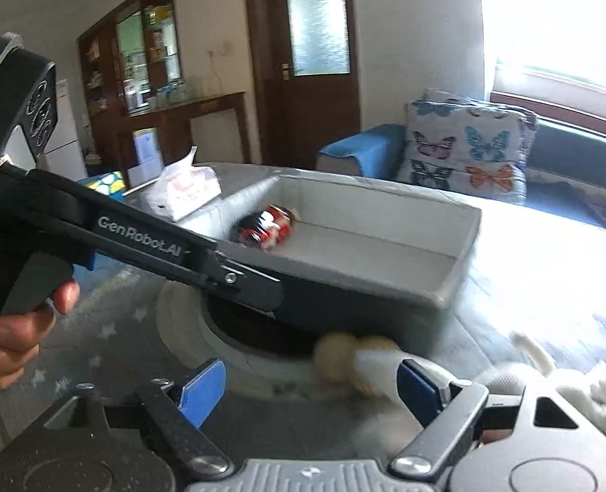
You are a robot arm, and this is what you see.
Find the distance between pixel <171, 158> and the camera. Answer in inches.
117.0 inches.
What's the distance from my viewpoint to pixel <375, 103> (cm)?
196.5 centimeters.
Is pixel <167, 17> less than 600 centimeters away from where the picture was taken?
Yep.
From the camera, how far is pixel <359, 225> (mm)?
432 millimeters.
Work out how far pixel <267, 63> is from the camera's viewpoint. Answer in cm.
234.7 centimeters.
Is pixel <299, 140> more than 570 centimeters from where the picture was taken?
Nope.
